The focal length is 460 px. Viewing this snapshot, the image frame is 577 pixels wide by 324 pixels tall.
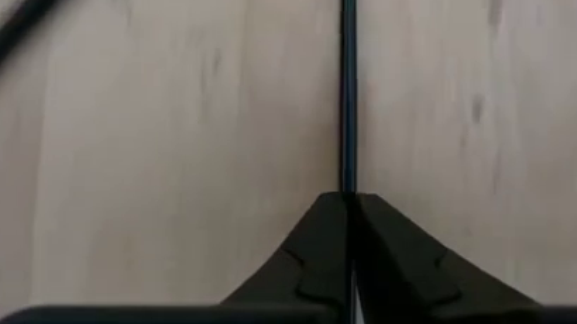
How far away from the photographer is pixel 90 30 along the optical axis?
9.9 centimetres

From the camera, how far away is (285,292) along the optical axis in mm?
62

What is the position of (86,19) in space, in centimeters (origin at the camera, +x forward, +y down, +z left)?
(9.9, -3.2, 4.4)

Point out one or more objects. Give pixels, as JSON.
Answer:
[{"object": "thin dark brush", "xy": [344, 44]}]

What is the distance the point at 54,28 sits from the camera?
0.326 feet

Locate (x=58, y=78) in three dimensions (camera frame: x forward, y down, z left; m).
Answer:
(0.101, -0.019, 0.051)

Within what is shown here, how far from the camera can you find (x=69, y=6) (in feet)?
0.324

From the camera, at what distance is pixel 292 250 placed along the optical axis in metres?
0.075

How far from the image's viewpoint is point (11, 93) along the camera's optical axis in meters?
0.101

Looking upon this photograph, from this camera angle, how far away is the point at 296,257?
72mm

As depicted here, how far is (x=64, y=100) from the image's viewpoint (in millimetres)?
101
